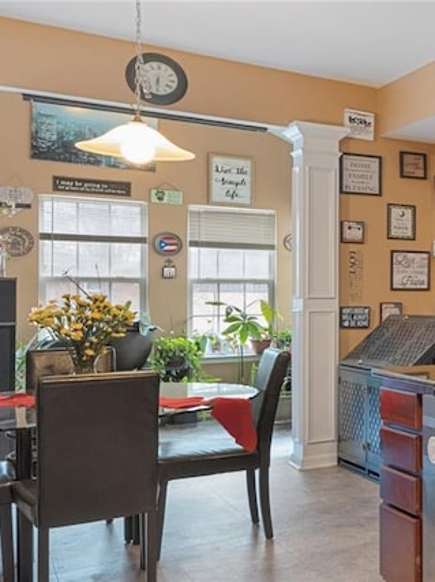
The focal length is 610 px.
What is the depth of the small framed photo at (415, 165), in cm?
477.0
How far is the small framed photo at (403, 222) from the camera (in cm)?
472.3
